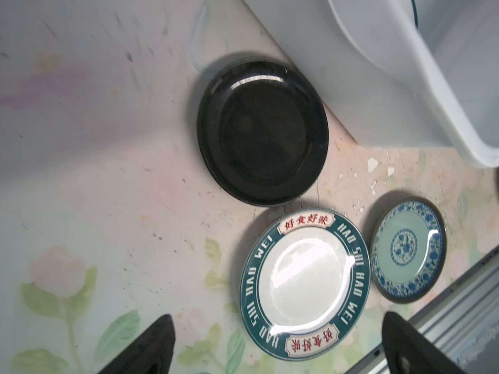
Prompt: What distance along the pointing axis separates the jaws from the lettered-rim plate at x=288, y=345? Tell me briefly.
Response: 107 mm more.

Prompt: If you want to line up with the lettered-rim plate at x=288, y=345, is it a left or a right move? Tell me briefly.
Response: Easy: right.

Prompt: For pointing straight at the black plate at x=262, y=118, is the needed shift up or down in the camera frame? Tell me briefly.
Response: Up, in its own frame.

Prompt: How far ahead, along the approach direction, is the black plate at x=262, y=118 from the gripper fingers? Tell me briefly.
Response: Something like 196 mm.

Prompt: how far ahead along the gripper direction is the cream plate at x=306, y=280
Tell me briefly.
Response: 148 mm more.

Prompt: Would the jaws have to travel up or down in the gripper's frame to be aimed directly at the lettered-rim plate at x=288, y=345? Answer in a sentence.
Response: Move the gripper down.

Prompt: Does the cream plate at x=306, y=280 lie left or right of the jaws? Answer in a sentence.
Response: Pretty sure it's right.

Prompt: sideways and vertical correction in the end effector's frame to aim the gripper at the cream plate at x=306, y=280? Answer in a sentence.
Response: It's 41 mm to the right and 133 mm down in the gripper's frame.

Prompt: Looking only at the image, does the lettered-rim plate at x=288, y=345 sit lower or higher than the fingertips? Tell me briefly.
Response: In the image, the lettered-rim plate at x=288, y=345 appears lower than the fingertips.

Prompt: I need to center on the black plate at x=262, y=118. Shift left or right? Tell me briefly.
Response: Hmm, left.

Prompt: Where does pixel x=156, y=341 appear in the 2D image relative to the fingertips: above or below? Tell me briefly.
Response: In the 2D image, pixel x=156, y=341 is below the fingertips.

